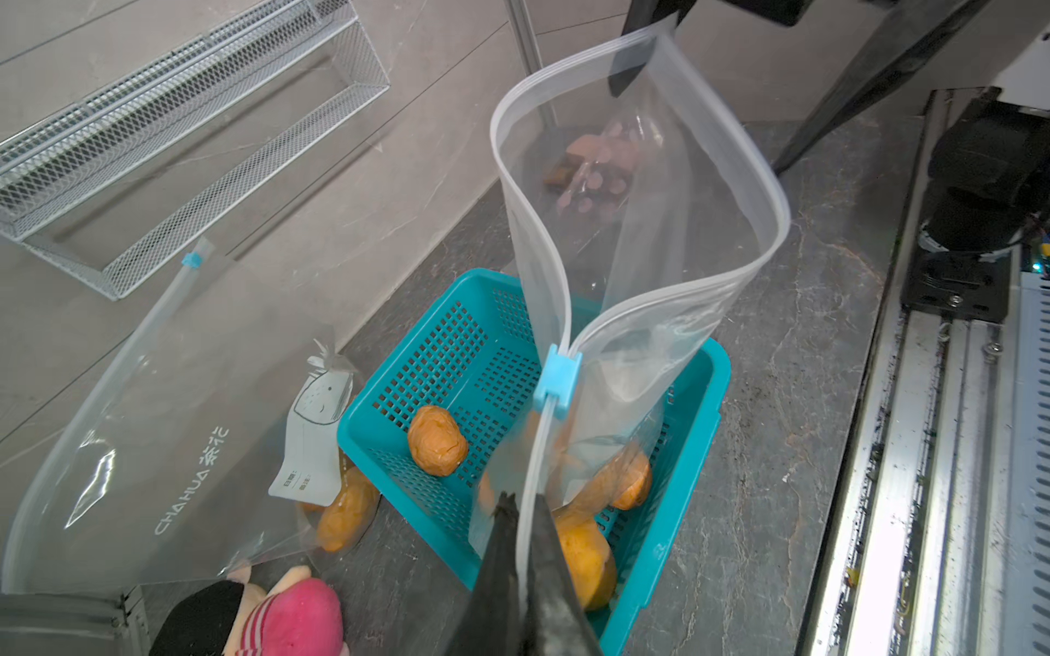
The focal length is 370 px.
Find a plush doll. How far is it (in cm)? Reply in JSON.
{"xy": [231, 620], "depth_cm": 36.1}
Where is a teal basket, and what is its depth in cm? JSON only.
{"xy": [465, 363], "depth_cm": 51.9}
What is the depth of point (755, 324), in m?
0.430
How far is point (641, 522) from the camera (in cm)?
32.3
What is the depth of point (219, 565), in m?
0.296
